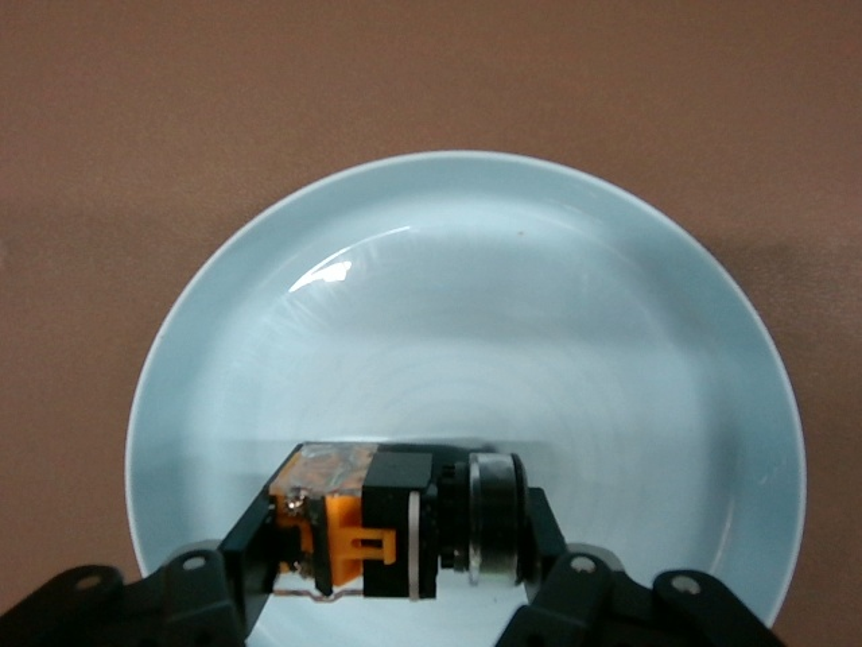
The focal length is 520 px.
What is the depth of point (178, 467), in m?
0.154
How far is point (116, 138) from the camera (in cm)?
15.6
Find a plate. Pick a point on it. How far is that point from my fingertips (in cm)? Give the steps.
Where the fingertips would meet: at (402, 526), depth ≈ 16.4 cm
Plate: at (501, 299), depth ≈ 14.9 cm
Forward = object depth - fingertip depth = 14.9 - 16.4 = -1.5 cm
Right of the fingertips ≈ 2.9 cm
Down from the fingertips ≈ -7.1 cm
Straight-line distance = √(forward² + right² + down²) = √((-1.5)² + 2.9² + (-7.1)²) = 7.8 cm
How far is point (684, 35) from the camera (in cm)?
14.5
